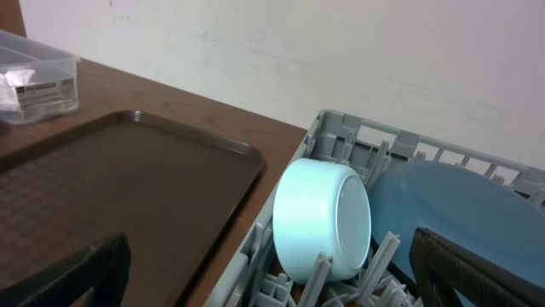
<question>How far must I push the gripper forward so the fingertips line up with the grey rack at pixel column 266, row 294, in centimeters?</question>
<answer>11.0</answer>
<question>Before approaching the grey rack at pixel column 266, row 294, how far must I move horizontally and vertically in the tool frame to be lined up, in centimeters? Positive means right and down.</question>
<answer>(-0.4, 16.1)</answer>
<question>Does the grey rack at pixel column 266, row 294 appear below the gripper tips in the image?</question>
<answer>yes</answer>
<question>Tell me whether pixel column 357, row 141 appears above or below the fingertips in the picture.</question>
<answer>above</answer>
